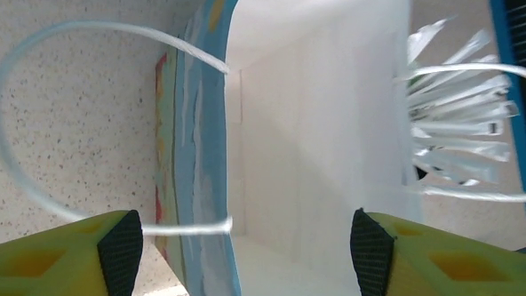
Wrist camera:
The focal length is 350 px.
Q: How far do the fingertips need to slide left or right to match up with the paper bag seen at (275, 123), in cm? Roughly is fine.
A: Seen from the wrist camera, the paper bag seen at (275, 123) is offset from the fingertips by 3 cm to the right.
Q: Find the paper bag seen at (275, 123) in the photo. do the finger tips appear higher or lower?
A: In the photo, the finger tips appear lower than the paper bag seen at (275, 123).
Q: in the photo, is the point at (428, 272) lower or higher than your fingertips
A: The point at (428, 272) is lower in the photo.
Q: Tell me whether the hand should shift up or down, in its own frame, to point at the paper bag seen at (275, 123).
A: To aim directly at the paper bag seen at (275, 123), the end effector must shift, in its own frame, down.
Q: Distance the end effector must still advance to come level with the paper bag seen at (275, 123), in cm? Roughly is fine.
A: The approach-axis offset between the TCP and the paper bag seen at (275, 123) is 25 cm.
